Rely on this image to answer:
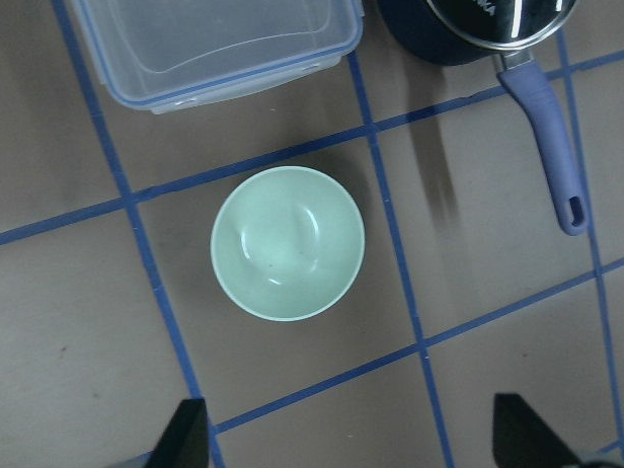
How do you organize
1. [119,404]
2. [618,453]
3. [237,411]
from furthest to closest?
1. [618,453]
2. [237,411]
3. [119,404]

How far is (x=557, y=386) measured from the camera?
0.570 m

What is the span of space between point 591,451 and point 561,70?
0.472 metres

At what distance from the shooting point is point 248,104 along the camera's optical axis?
43.9 cm

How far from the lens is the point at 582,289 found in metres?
0.562

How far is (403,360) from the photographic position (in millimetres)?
512

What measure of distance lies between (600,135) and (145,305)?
531 mm

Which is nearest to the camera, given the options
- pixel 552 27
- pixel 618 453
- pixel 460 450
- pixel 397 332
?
pixel 552 27

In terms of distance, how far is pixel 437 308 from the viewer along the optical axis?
51.5cm

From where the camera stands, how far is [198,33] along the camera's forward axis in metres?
0.418

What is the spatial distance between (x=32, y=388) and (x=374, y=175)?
1.228 ft

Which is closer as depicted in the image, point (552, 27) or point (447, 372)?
point (552, 27)

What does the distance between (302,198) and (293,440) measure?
253mm

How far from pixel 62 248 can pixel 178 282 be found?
103 mm

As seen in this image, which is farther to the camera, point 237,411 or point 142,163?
point 237,411

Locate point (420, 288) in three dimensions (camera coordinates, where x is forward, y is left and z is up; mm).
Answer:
(507, -117, -58)

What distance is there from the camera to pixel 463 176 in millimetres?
505

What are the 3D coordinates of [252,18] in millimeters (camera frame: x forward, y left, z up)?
(429, 54, 196)

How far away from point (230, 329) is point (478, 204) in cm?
29.5

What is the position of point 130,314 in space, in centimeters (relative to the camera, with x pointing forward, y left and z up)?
(43.3, 16.7, -7.4)

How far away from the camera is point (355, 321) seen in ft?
1.615

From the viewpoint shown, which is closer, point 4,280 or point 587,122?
point 4,280

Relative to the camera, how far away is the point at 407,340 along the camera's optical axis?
1.674ft
